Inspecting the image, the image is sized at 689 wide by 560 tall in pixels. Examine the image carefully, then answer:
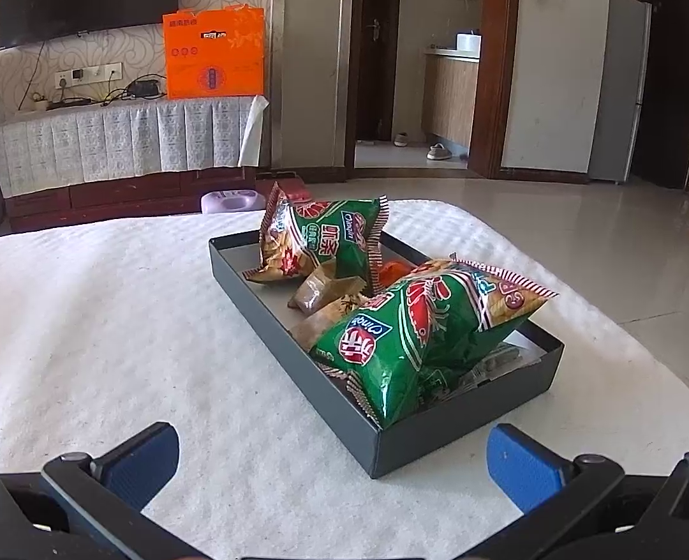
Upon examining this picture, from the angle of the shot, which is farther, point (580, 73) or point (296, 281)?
point (580, 73)

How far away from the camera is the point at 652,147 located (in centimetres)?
375.6

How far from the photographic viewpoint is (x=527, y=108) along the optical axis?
2763 mm

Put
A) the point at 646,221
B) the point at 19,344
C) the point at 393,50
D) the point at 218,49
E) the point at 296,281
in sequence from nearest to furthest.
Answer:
the point at 19,344
the point at 296,281
the point at 218,49
the point at 646,221
the point at 393,50

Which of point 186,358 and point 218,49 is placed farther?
point 218,49

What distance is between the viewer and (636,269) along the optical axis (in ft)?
6.025

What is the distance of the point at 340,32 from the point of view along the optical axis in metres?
2.223

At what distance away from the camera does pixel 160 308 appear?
1.415 feet

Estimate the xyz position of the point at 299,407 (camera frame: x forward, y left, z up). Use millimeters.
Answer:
(322, 31, -88)

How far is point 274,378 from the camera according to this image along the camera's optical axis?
0.351 meters

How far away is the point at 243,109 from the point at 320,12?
77.0 cm

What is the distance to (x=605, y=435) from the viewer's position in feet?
0.968

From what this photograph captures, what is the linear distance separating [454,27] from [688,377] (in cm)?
347.0

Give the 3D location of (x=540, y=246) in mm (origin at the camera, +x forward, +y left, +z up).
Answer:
(1969, -857, 159)

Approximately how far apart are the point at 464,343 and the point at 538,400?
0.369 ft

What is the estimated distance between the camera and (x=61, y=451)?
260mm

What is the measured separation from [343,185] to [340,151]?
188mm

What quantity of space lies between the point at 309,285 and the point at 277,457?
0.565ft

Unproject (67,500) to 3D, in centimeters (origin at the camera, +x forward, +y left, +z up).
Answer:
(7.2, 5.3, -4.1)

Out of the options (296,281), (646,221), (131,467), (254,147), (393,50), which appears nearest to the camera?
(131,467)

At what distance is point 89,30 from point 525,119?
2.563 meters

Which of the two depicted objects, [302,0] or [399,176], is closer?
[302,0]

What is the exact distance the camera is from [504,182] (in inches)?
114.94
